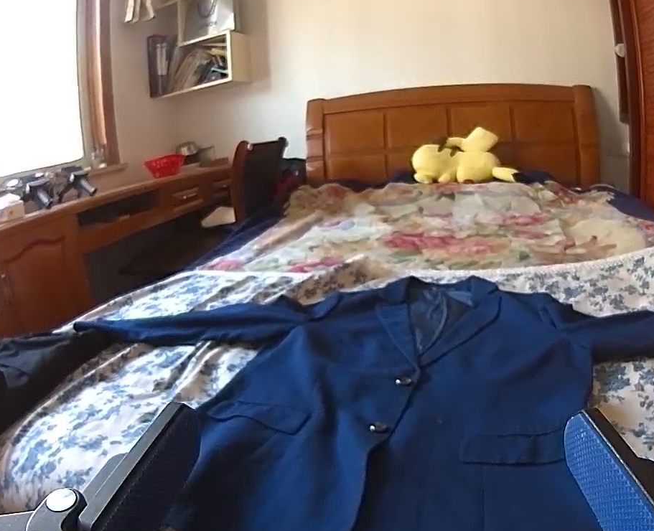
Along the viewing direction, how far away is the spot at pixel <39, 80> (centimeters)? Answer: 165.3
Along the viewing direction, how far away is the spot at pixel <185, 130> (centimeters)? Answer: 254.9
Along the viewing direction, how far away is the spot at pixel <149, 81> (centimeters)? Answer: 222.9
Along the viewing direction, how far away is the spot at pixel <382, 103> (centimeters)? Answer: 209.9
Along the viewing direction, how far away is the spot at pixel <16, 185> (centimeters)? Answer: 131.7
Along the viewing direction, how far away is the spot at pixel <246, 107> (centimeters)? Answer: 239.2
